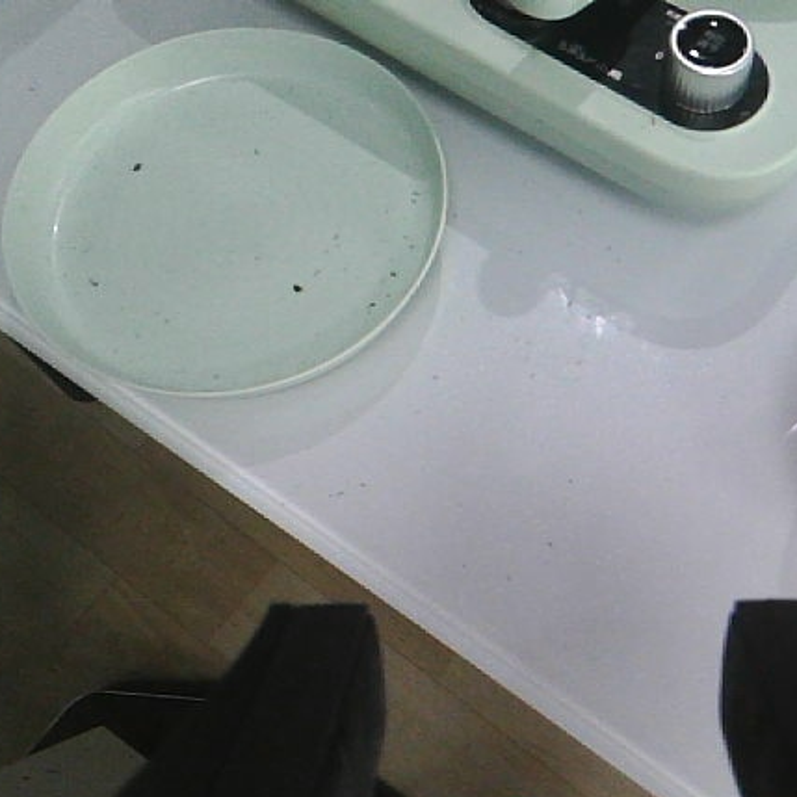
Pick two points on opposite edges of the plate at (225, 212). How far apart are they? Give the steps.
Physical size ≈ 18.6 cm
Edge pixels: (4, 211), (444, 211)
Apparent size = 444 - 4 = 440 px
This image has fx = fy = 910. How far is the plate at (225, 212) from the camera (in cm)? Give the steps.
Distance = focal length · physical size / apparent size = 910 · 18.6 / 440 = 38.5 cm
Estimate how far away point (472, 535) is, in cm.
35.8
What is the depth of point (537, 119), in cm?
37.7
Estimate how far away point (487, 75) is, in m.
0.373
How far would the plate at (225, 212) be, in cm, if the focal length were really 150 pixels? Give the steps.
Distance = focal length · physical size / apparent size = 150 · 18.6 / 440 = 6.3 cm
